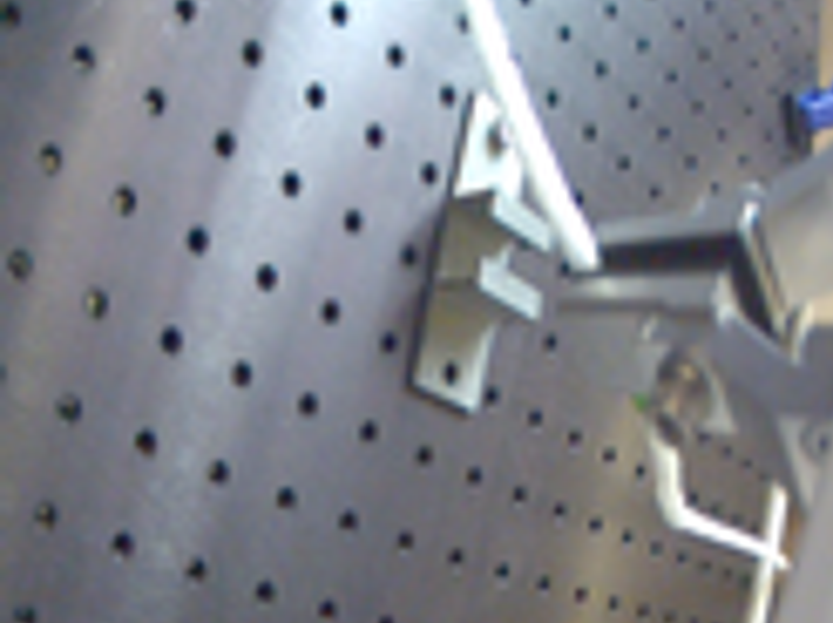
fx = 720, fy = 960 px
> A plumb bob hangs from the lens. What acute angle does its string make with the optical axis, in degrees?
About 33 deg.
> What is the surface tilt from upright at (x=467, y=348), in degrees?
About 89 deg.
